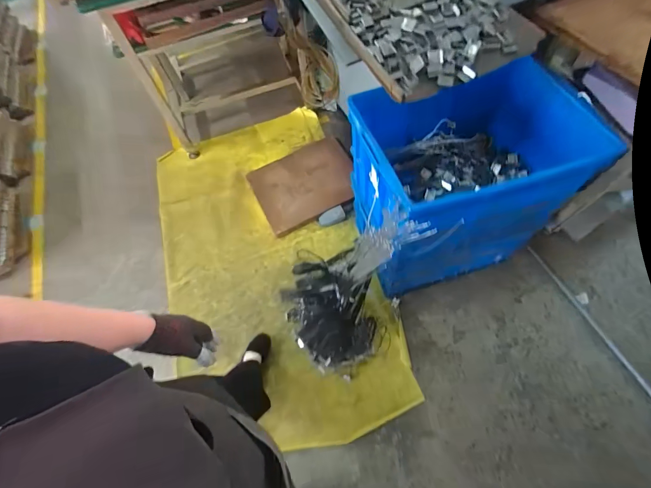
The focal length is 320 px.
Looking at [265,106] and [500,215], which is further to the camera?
[265,106]

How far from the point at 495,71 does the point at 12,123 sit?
8.224ft

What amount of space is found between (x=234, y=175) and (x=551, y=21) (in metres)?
1.36

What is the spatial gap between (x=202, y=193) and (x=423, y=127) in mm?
1105

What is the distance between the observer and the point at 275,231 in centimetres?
146.0

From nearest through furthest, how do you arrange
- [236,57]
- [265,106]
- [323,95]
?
[323,95] < [265,106] < [236,57]

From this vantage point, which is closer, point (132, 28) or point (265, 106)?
point (132, 28)

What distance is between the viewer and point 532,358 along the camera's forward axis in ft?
3.79

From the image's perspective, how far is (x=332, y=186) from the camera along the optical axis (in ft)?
4.97

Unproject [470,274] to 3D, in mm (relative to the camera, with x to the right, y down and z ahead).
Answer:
(606, 129, 1339)

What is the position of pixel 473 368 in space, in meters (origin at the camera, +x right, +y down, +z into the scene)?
(0.532, 0.446, 1.146)

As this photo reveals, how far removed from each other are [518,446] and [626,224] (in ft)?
3.54

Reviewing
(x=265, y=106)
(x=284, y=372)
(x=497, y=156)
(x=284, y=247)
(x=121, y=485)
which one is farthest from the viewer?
(x=265, y=106)

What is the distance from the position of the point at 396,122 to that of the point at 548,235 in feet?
2.76

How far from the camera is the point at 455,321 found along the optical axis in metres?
1.23

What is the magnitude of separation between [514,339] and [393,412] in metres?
0.53

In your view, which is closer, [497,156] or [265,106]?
[497,156]

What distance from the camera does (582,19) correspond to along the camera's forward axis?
77.7 centimetres

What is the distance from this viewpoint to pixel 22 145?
1852 millimetres

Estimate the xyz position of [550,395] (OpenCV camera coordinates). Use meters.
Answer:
(0.771, 0.518, 1.094)

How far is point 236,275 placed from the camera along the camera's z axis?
140.1 centimetres

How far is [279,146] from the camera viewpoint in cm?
171.5

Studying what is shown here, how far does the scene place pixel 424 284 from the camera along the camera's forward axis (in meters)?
1.27
